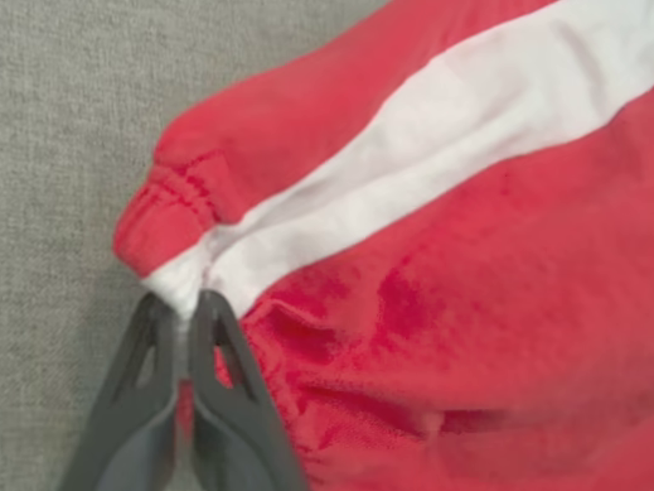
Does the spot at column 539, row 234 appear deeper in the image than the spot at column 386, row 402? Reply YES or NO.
YES
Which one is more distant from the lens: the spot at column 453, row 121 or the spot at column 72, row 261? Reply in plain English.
Given the spot at column 453, row 121 and the spot at column 72, row 261, the farther one from the lens is the spot at column 453, row 121.
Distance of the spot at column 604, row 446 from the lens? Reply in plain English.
The depth at the spot at column 604, row 446 is 0.184 m.
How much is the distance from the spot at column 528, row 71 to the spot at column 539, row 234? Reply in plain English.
Between the spot at column 528, row 71 and the spot at column 539, row 234, the distance is 0.052 m.
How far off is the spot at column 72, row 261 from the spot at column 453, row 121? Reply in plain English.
The straight-line distance between the spot at column 453, row 121 and the spot at column 72, row 261 is 0.103 m.
